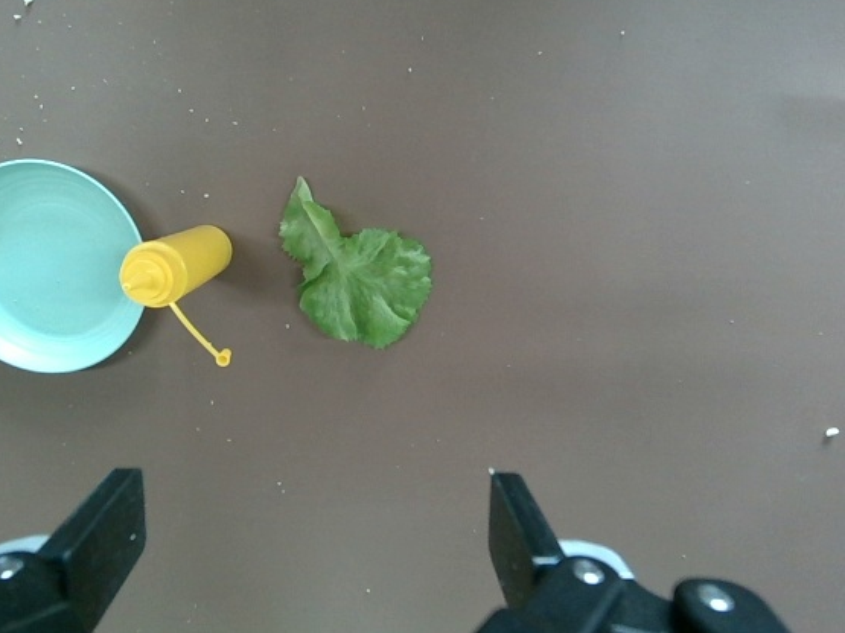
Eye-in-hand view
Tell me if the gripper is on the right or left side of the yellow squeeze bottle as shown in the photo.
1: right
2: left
1
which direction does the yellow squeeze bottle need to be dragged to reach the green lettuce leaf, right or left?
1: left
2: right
2
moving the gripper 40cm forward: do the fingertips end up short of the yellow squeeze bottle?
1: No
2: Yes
1
